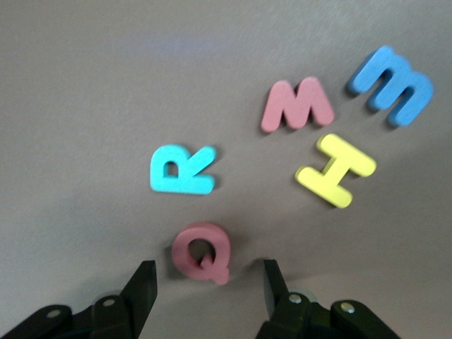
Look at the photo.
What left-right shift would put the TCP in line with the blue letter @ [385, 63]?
right: 8.7 centimetres

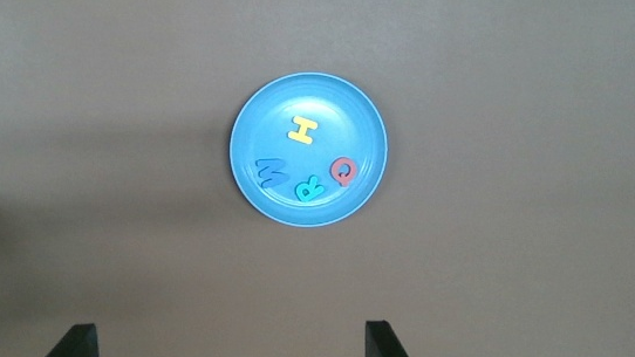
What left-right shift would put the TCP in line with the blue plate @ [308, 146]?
right: 7.4 centimetres

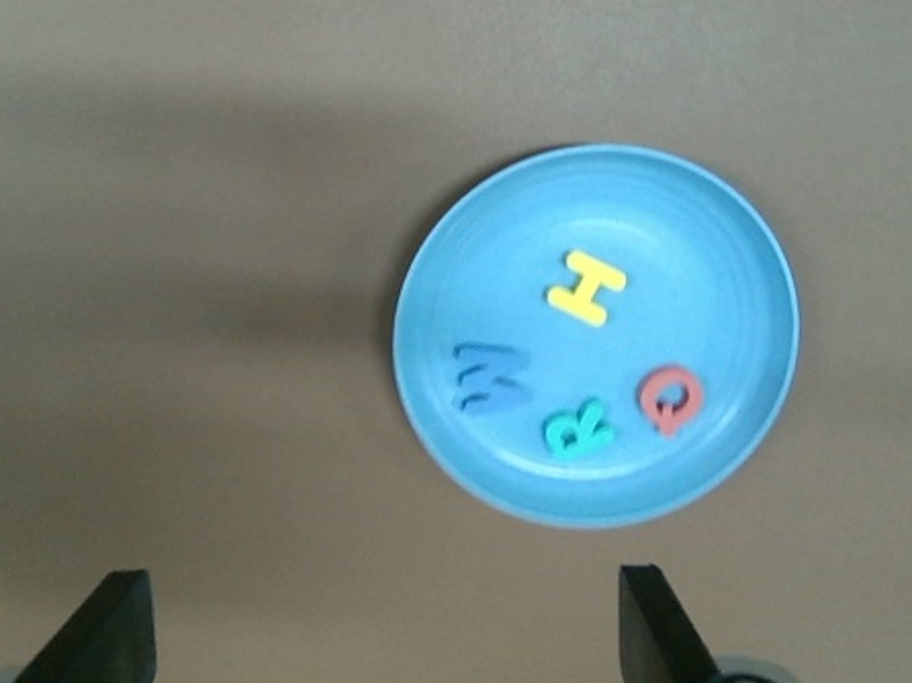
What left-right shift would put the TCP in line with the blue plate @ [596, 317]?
right: 9.2 centimetres

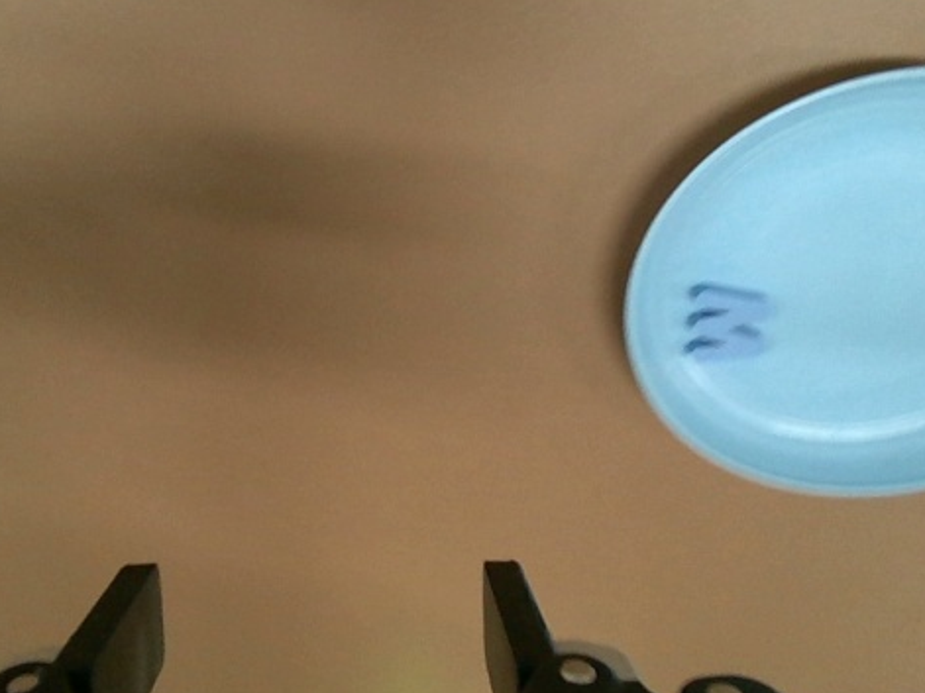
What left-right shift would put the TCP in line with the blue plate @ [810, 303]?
right: 20.8 centimetres

